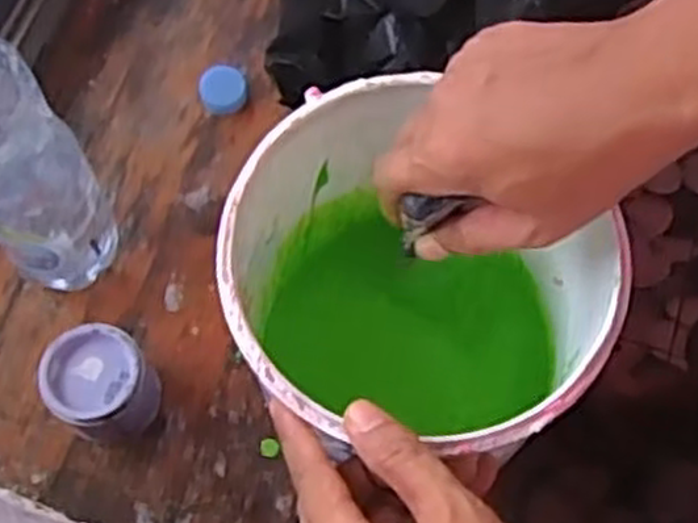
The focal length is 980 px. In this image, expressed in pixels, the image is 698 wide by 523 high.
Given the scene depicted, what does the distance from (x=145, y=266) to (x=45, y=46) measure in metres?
0.195

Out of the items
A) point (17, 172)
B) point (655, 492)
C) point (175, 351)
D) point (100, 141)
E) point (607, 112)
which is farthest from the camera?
point (655, 492)

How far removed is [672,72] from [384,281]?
0.298m

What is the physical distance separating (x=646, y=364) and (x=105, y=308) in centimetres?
91.2

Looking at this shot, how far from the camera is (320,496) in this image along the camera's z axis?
0.388 meters

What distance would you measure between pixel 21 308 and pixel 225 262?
24.5 centimetres

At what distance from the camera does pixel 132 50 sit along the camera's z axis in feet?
2.274

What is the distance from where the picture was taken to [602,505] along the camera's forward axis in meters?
1.275

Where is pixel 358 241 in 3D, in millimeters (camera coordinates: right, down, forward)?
(6, -13, 629)

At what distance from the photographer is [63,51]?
0.704 metres

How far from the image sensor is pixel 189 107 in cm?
67.2

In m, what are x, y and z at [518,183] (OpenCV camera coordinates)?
(0.066, -0.030, 0.379)

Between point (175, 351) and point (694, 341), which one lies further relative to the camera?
point (694, 341)

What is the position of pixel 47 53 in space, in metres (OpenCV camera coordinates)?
(-0.216, -0.149, 0.706)

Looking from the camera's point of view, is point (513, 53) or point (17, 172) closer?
point (513, 53)

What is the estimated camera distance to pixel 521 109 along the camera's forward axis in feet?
1.220

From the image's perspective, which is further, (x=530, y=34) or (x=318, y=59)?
(x=318, y=59)

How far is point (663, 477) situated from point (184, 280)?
33.65 inches

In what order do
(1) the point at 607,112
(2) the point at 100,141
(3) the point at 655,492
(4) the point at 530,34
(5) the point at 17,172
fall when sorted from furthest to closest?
1. (3) the point at 655,492
2. (2) the point at 100,141
3. (5) the point at 17,172
4. (4) the point at 530,34
5. (1) the point at 607,112

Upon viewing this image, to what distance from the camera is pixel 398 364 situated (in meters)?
0.606

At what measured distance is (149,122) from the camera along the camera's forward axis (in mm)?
675

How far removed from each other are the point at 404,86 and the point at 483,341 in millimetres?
193

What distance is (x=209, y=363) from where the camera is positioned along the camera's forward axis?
0.601 m
